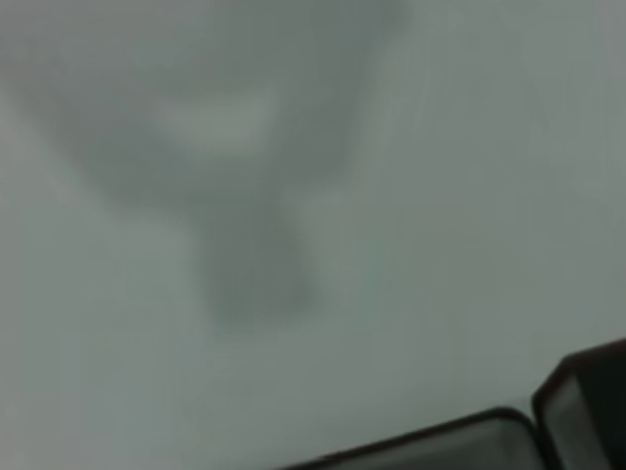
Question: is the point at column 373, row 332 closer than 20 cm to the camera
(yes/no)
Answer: no

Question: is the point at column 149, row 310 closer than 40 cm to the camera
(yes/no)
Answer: yes

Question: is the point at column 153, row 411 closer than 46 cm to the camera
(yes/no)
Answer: yes

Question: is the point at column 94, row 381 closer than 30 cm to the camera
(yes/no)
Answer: yes

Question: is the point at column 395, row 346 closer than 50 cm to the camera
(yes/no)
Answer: yes

